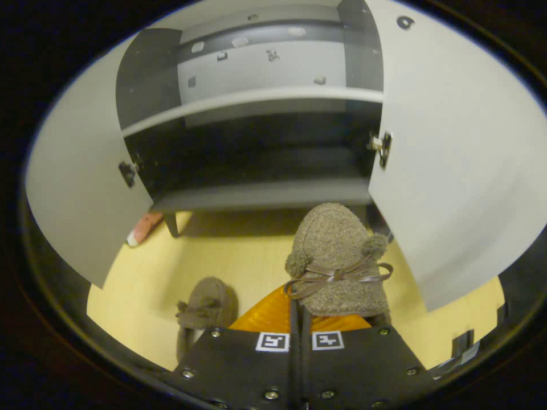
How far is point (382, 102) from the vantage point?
19.3cm

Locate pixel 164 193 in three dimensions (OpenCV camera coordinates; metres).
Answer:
(-0.271, -0.032, 0.398)

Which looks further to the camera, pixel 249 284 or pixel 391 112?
pixel 249 284

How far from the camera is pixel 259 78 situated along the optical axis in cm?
39.0

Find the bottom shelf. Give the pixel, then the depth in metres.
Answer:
(264, 197), 0.336 metres

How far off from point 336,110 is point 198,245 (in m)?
0.57

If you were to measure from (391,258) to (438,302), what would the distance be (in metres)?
0.21

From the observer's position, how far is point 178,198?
1.222 ft

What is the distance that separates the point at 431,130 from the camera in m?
0.12

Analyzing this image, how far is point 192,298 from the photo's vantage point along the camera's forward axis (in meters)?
0.24

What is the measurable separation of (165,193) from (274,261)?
315 mm

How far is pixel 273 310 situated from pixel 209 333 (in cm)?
4.4

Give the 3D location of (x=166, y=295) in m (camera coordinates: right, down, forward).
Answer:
(-0.244, 0.217, 0.307)

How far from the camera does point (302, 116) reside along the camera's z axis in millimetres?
487

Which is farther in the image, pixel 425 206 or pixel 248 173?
pixel 248 173

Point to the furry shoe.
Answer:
(335,262)

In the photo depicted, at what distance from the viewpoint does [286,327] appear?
7.6 centimetres

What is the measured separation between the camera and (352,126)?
418mm

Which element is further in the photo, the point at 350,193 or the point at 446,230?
the point at 350,193
